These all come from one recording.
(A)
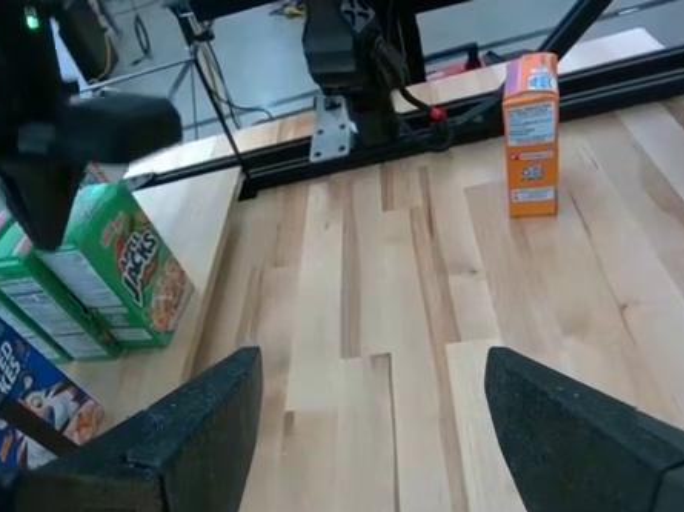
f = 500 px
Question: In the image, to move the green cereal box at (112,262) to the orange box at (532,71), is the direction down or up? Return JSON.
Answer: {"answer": "up"}

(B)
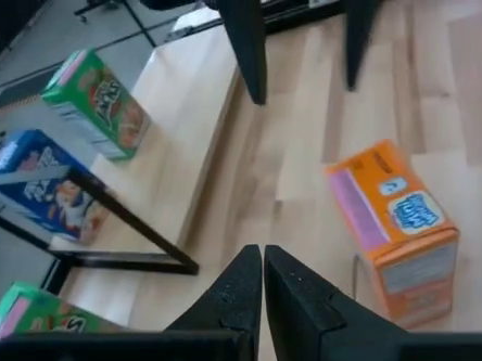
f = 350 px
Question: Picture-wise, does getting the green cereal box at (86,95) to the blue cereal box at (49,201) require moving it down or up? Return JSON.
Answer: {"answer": "down"}

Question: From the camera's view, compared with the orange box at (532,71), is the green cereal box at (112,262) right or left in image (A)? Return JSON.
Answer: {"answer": "left"}

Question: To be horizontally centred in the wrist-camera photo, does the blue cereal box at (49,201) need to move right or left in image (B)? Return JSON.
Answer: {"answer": "right"}

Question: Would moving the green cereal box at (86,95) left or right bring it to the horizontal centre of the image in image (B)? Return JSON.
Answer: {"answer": "right"}

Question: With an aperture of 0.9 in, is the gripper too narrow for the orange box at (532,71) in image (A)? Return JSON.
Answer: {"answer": true}

